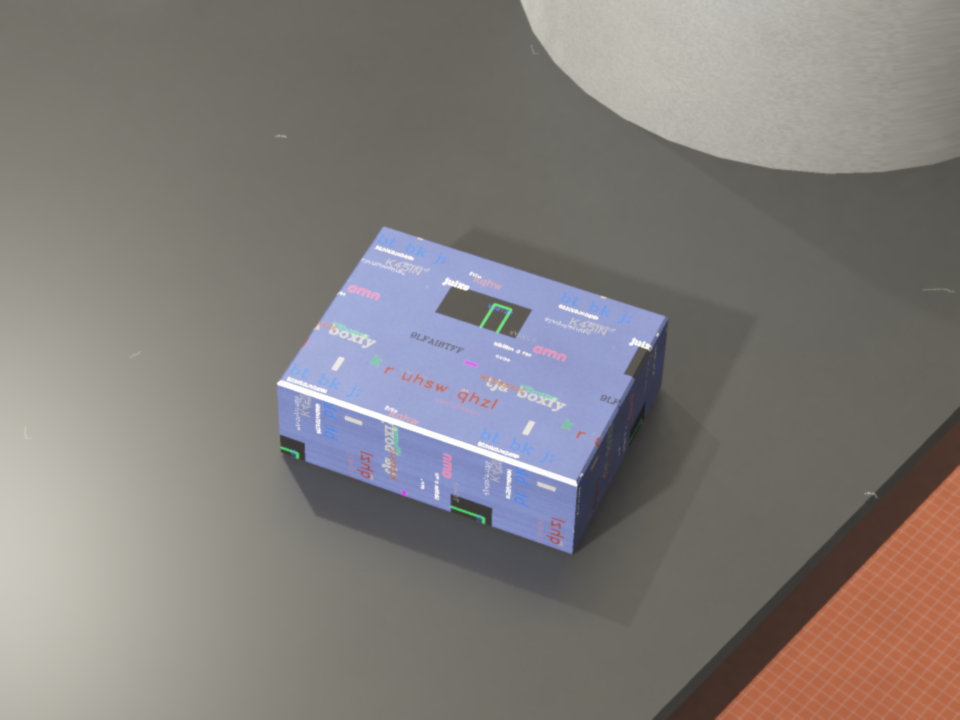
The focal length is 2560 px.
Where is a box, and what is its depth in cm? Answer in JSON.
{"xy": [473, 387], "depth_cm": 68.1}
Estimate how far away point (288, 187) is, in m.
0.78
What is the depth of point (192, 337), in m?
0.73
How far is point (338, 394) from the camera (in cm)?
67.8
